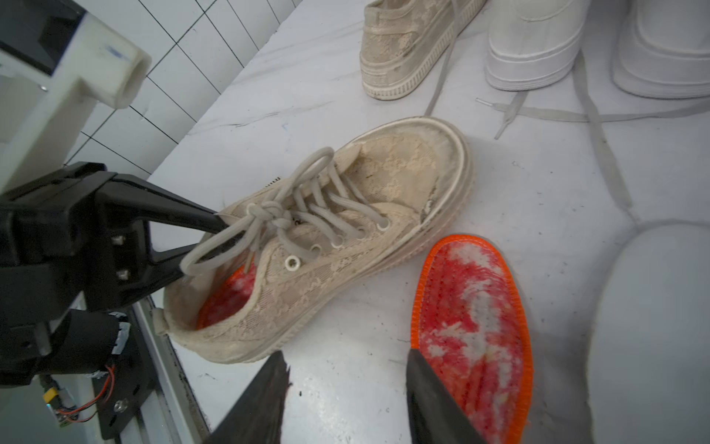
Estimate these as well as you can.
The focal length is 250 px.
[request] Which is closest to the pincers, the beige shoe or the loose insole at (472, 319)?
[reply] The beige shoe.
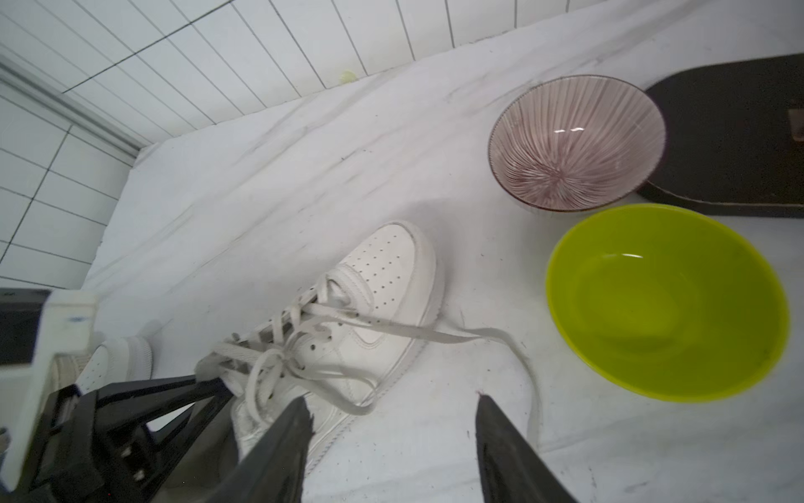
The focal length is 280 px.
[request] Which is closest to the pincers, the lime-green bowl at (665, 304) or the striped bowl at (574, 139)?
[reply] The lime-green bowl.
